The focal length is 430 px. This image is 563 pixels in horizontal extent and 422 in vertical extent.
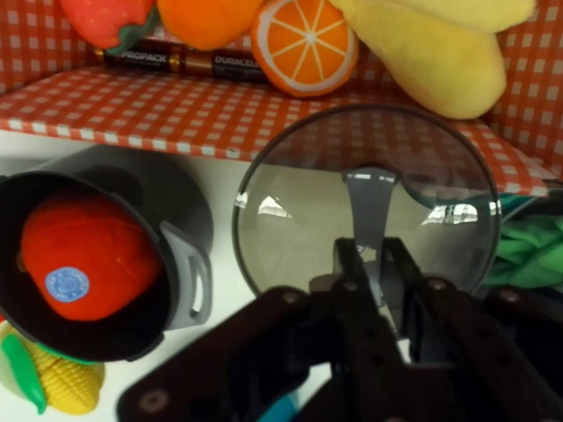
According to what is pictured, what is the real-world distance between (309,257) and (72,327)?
16.6 cm

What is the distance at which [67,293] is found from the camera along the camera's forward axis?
236 mm

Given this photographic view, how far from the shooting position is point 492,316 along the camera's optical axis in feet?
0.352

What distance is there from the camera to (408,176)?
16.8cm

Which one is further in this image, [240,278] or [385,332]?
[240,278]

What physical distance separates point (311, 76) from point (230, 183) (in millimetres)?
100

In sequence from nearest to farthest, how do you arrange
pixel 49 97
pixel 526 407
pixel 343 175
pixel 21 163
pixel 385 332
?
pixel 526 407 < pixel 385 332 < pixel 343 175 < pixel 49 97 < pixel 21 163

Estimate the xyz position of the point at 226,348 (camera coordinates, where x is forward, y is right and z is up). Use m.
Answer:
(0.099, -0.013, -0.032)

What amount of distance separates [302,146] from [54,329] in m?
0.194

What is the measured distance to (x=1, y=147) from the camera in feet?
0.974

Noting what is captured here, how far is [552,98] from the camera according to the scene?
0.606 feet

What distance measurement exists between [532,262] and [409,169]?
0.136m

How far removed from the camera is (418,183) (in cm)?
16.9

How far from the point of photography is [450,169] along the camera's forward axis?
0.165 m

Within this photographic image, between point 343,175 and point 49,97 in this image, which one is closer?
point 343,175

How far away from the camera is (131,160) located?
0.256m

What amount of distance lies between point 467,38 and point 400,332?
130mm

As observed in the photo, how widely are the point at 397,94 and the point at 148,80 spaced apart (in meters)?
0.142

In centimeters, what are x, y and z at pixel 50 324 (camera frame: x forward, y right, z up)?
(25.9, -13.8, -6.8)

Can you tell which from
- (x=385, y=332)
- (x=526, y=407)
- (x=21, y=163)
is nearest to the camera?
(x=526, y=407)

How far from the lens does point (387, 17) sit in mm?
195

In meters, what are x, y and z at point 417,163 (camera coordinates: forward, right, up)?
(0.166, 0.053, 0.019)

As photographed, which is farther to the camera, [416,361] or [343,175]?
[343,175]
